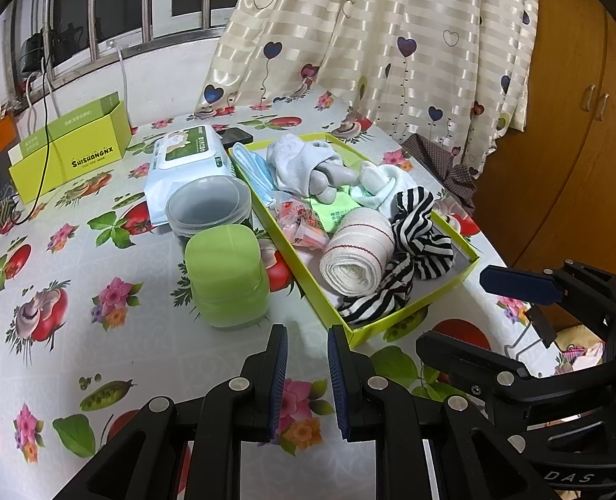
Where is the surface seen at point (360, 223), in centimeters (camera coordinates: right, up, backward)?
(3.9, 2.0, -19.6)

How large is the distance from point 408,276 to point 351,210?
7.4cm

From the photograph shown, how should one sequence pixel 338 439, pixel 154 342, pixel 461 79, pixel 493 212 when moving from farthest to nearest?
pixel 493 212 > pixel 461 79 > pixel 154 342 > pixel 338 439

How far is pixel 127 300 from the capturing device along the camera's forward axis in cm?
18.8

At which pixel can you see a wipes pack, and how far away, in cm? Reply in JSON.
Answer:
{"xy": [187, 159], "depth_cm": 23.6}

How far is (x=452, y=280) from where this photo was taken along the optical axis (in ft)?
0.632

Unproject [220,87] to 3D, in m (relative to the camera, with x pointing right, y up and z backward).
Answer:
(-0.198, 0.375, -0.497)

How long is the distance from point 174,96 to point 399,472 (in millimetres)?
702

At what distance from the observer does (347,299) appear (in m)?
0.191

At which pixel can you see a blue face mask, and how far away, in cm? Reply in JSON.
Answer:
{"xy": [255, 171], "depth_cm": 27.7}

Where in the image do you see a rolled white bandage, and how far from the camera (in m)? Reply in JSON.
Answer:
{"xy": [358, 252], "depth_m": 0.170}

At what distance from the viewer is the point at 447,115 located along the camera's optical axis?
663mm

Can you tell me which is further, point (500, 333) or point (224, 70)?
point (224, 70)

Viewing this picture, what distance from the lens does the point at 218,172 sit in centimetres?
23.5

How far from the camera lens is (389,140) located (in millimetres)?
379

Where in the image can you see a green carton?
(70, 149)

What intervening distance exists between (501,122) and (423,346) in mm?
918

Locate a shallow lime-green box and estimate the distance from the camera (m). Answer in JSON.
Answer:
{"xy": [414, 308], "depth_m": 0.182}

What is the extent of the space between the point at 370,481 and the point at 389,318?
111 millimetres

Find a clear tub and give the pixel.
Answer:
(207,205)

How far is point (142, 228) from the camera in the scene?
0.253m

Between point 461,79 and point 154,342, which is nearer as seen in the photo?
point 154,342

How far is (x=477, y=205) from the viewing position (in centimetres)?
87.4
